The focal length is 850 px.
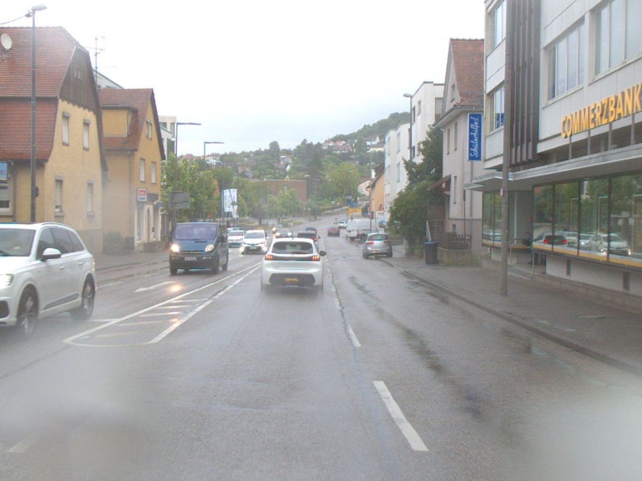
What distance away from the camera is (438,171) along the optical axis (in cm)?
5487

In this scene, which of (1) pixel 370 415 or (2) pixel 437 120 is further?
(2) pixel 437 120

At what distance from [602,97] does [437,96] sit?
3939 centimetres

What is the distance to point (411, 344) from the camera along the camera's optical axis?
42.6 ft

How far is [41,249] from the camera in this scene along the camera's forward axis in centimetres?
1438

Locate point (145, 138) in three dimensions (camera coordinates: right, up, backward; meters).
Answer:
(-11.88, 6.57, -56.85)

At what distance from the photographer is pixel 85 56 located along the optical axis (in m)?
41.9

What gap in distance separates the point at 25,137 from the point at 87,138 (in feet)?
19.3

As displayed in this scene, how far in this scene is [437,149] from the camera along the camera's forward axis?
181 feet

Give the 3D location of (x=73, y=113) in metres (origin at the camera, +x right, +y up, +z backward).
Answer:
(-11.95, 5.84, -40.50)

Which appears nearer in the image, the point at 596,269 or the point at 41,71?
the point at 596,269

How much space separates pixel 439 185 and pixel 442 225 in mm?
3295

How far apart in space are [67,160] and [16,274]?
94.0 ft

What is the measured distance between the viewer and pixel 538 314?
675 inches

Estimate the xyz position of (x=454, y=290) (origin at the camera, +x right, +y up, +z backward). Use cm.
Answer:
(381, -138, -2443)

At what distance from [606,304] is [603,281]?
9.17ft

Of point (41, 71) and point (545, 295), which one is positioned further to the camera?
point (41, 71)

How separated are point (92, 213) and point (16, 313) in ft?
108

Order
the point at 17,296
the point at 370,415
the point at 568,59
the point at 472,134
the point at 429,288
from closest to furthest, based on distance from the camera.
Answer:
1. the point at 370,415
2. the point at 17,296
3. the point at 568,59
4. the point at 429,288
5. the point at 472,134

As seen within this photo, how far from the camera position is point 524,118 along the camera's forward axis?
29204 millimetres

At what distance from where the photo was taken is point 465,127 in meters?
44.8

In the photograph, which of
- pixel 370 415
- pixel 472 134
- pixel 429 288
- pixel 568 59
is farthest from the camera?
pixel 472 134

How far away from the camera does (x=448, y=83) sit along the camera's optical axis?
5073 cm
